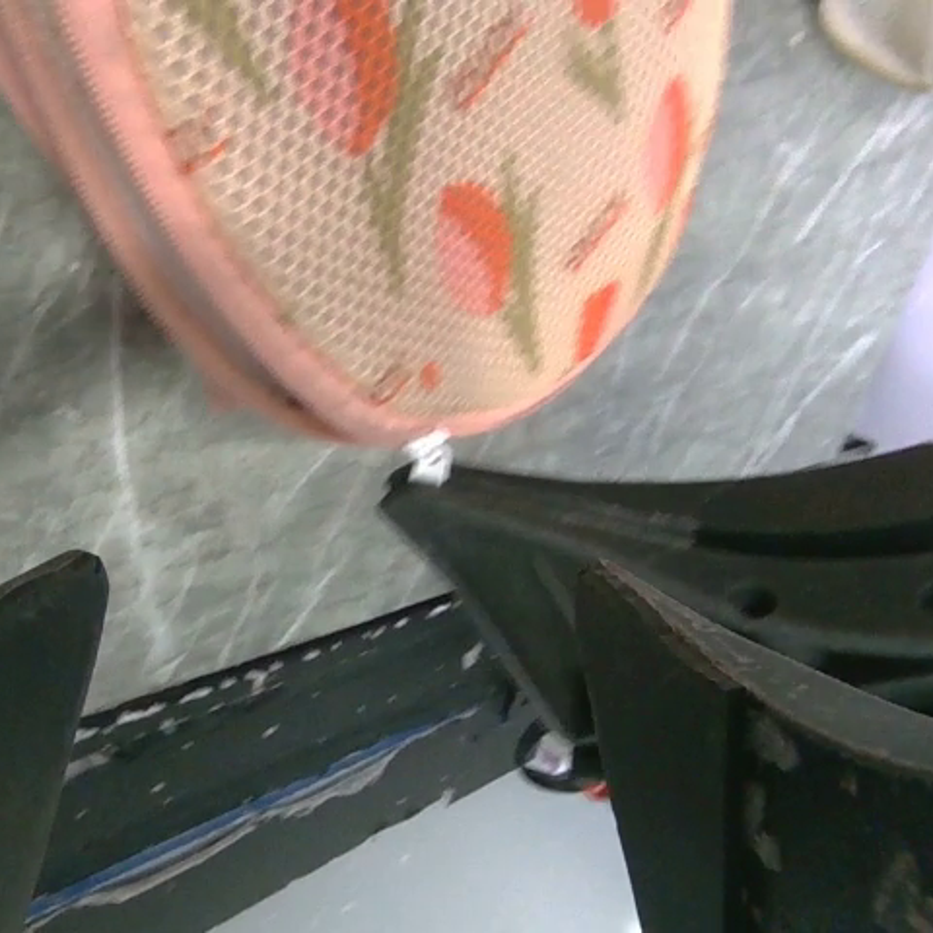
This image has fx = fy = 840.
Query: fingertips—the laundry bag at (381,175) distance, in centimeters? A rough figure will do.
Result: 7 centimeters.
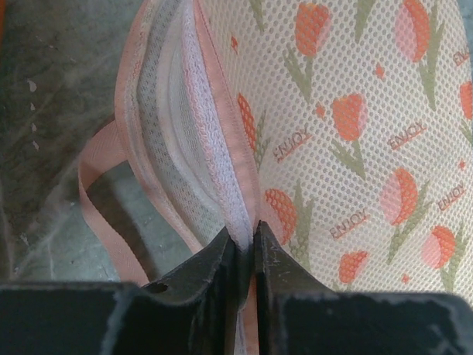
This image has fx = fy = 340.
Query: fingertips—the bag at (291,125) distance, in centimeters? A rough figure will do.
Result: 5 centimeters.
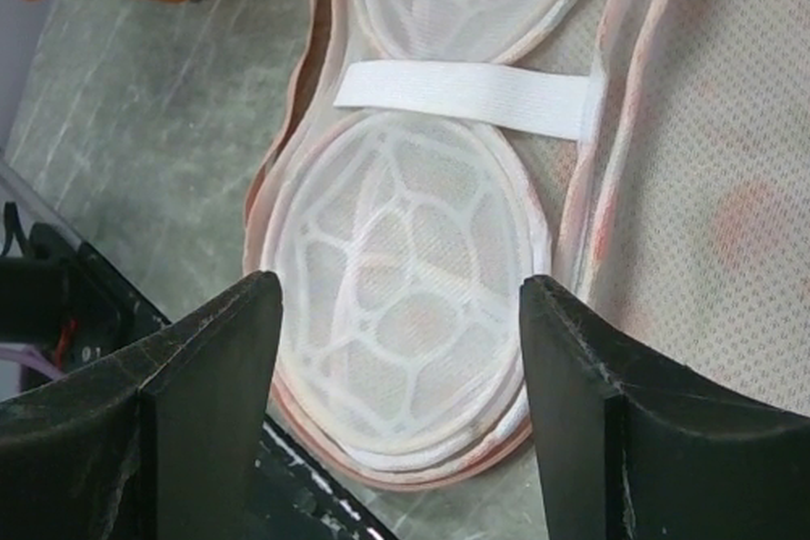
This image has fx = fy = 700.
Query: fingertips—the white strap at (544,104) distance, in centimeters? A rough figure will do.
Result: 13 centimeters.
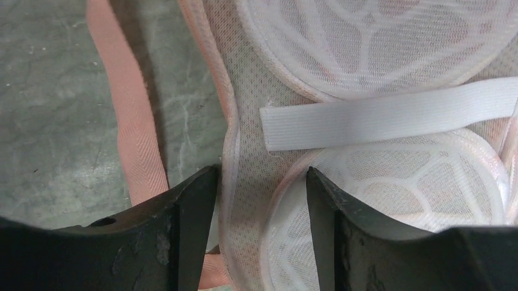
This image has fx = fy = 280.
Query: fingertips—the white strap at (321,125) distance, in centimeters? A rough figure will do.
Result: 4 centimeters.
